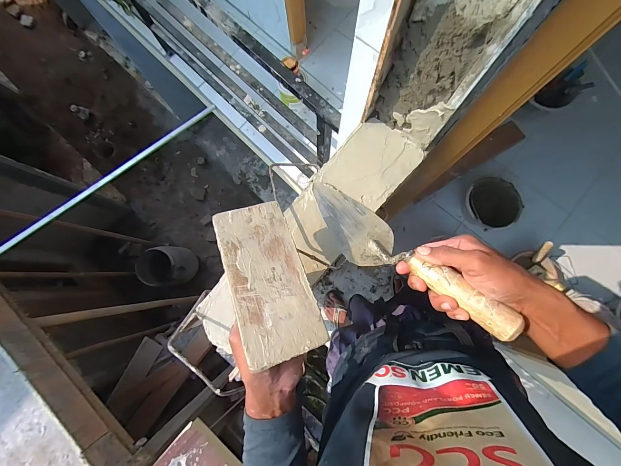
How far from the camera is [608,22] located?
0.24 m

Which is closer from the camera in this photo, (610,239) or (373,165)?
(373,165)

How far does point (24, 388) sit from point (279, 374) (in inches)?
67.68

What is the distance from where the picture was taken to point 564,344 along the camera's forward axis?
0.958 ft

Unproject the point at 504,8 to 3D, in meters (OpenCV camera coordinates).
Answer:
(0.163, -0.188, 0.231)

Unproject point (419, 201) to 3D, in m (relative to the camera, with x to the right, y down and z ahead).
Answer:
(0.590, -0.172, 1.497)

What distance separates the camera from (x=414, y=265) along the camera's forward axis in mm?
340

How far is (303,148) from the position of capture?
4.065ft

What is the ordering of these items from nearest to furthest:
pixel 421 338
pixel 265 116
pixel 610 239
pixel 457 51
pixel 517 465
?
pixel 517 465, pixel 457 51, pixel 421 338, pixel 265 116, pixel 610 239

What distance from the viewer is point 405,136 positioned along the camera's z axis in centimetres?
44.9

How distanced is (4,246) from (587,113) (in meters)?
3.33

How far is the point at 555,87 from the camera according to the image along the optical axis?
138.0cm

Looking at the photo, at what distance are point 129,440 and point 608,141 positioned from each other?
3.11 metres

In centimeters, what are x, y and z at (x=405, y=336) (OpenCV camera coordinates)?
(16.1, 17.6, 46.8)

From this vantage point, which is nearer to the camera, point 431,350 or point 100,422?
point 431,350

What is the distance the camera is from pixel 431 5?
26.9 cm

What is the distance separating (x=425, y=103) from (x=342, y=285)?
45.19 inches

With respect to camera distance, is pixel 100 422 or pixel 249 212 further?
pixel 100 422

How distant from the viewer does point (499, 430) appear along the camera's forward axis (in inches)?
9.40

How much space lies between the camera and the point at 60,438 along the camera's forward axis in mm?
1247

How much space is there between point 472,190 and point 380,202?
1.12 metres

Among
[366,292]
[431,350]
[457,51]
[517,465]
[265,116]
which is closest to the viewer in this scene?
[517,465]

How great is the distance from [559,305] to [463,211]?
51.63 inches
